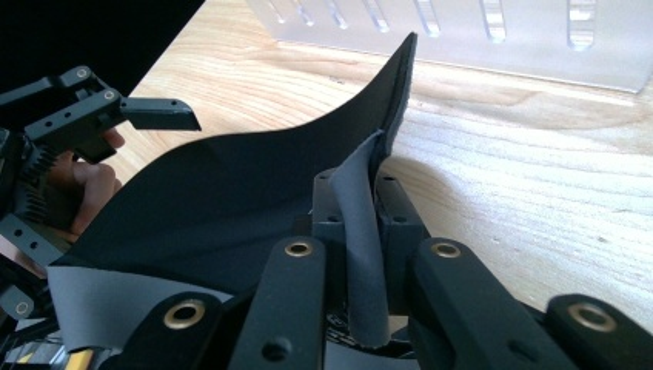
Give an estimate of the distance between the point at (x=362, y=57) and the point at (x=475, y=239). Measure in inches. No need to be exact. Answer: Straight line: 7in.
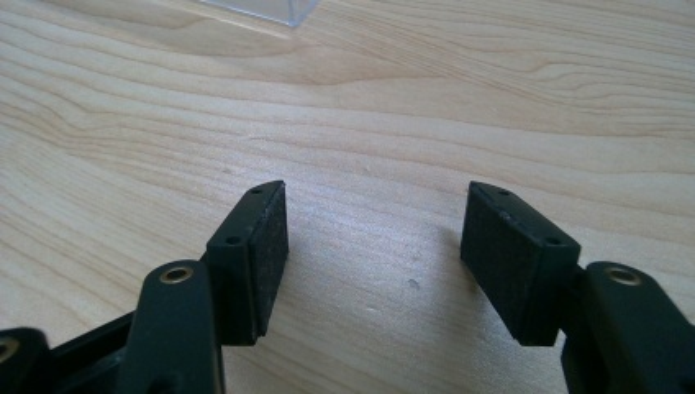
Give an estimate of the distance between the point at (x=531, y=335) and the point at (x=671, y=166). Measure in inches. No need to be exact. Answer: Straight line: 4in.
